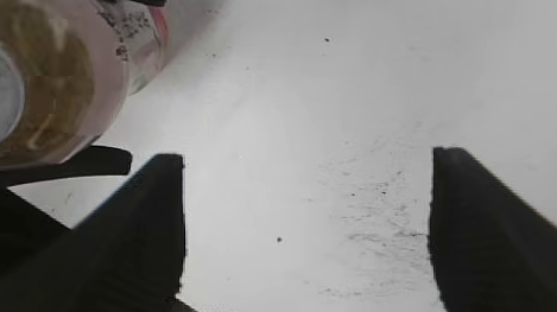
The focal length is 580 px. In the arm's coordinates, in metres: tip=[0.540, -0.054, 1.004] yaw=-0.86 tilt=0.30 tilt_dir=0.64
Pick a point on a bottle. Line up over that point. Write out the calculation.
Bottle: pixel (67, 64)
Where the gripper would land: (295, 67)
Error right in the image: about -0.077 m
Error up in the image: about 0.019 m
Image right, in the arm's axes = (cos(yaw), sin(yaw)) = (cos(-0.86), sin(-0.86)) = (0.652, -0.758)
Image up, in the arm's axes = (-sin(yaw), cos(yaw)) = (0.758, 0.652)
Move = error right * image right + error up * image up = -0.077 * (0.652, -0.758) + 0.019 * (0.758, 0.652) = (-0.036, 0.071) m
New position = tip + move = (0.540, -0.054) + (-0.036, 0.071) = (0.504, 0.017) m
Distance to move = sqrt((-0.036)^2 + 0.071^2) = 0.080 m
Lined up already (within 0.02 m)? 0.080 >= 0.02, so no
